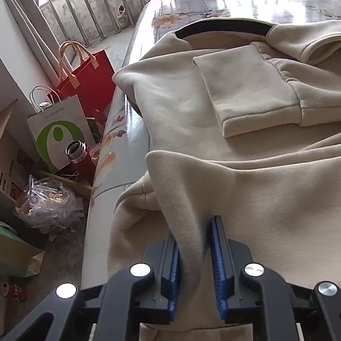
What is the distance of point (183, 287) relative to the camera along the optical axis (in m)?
0.101

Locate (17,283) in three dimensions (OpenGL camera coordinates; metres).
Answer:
(-0.550, -0.393, -0.647)

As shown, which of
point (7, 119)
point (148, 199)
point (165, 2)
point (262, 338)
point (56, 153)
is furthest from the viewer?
point (56, 153)

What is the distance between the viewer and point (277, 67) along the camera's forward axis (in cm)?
18.1

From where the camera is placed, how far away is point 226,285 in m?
0.074

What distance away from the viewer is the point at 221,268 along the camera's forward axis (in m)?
0.082

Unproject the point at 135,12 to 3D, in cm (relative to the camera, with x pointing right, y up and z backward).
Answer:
(-34.4, 140.2, -178.8)

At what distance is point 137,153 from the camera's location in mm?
196

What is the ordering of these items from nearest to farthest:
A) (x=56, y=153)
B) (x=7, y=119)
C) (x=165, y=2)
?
(x=165, y=2)
(x=7, y=119)
(x=56, y=153)

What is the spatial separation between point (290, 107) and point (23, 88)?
3.023ft

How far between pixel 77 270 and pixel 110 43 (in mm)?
1749

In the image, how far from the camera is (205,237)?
0.376ft

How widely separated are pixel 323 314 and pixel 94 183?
0.641 ft

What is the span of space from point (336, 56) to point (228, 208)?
21.8 centimetres

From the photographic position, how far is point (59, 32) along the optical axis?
5.708 ft

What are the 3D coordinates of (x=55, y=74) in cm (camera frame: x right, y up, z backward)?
(-56.0, 45.0, -98.7)

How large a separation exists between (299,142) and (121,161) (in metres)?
0.142

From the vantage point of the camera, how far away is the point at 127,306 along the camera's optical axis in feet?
0.206

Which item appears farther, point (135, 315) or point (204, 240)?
point (204, 240)

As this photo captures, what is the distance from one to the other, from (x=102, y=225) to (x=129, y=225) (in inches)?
1.53

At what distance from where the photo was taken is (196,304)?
0.338 ft

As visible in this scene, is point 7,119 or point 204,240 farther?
point 7,119

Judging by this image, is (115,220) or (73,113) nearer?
(115,220)
